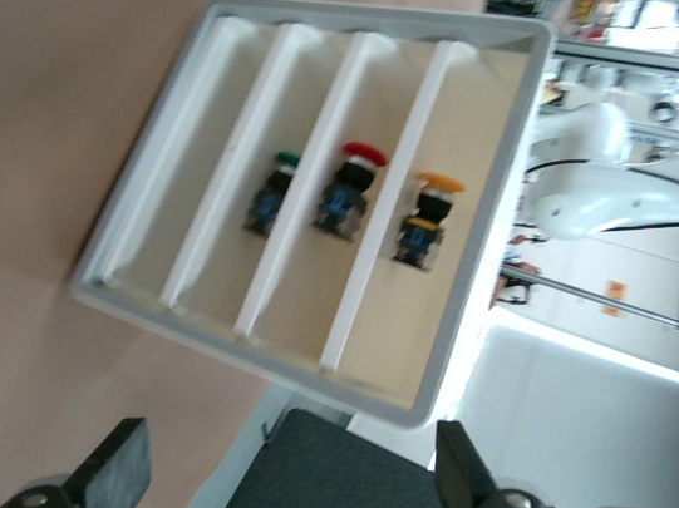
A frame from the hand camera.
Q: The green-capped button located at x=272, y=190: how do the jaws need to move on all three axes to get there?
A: left by 0.034 metres; up by 0.104 metres; forward by 0.280 metres
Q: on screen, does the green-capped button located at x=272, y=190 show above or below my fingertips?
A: above
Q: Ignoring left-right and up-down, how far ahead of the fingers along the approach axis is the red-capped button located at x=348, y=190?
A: 0.241 metres
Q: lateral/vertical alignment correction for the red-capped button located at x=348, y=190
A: right by 0.031 metres; up by 0.101 metres
